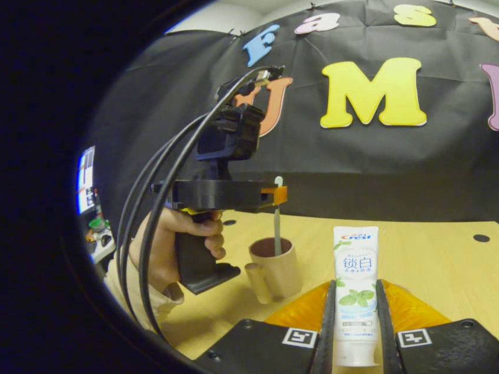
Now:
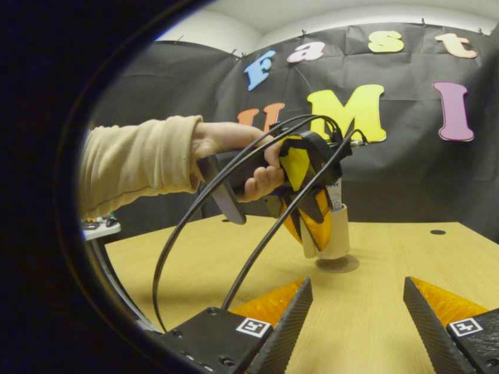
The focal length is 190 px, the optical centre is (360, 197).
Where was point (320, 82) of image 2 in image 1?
[337, 53]
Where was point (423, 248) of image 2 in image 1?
[477, 264]
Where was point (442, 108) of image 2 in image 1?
[492, 93]
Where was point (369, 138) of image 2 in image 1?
[405, 121]
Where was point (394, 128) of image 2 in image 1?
[436, 111]
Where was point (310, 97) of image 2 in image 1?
[325, 70]
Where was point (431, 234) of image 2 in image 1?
[478, 242]
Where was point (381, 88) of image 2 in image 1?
[417, 62]
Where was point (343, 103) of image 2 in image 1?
[369, 77]
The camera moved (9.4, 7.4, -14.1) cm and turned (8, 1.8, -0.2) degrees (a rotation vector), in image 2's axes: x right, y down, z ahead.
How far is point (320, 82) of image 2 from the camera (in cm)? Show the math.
Match in image 1: (337, 53)
Lens distortion: too large to triangulate
Depth by eye ≈ 76.7 cm
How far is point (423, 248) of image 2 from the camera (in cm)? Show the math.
Match in image 1: (477, 264)
Lens distortion: too large to triangulate
Depth by eye ≈ 47.9 cm
